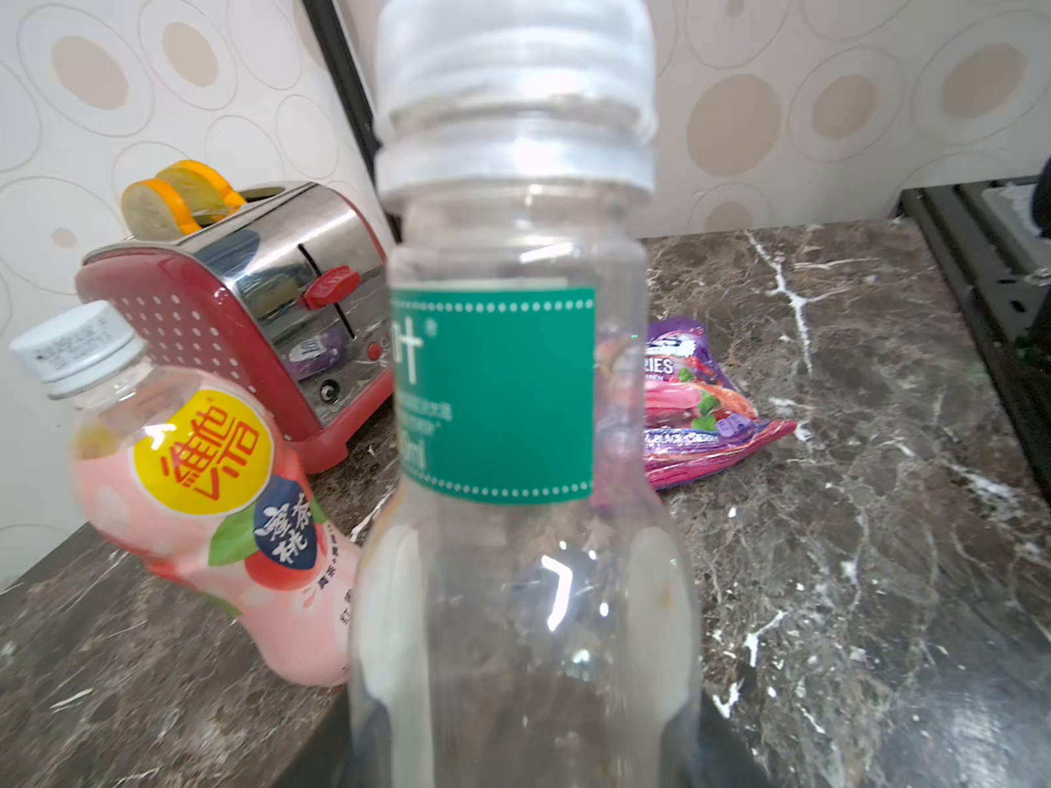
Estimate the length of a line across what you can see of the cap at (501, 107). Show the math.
Physical size ≈ 3.8 cm
Edge pixels: (376, 107), (655, 107)
Size in pixels = 655 − 376 = 279 px
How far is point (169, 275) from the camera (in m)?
0.31
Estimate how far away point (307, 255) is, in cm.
35.1
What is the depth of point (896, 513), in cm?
24.3
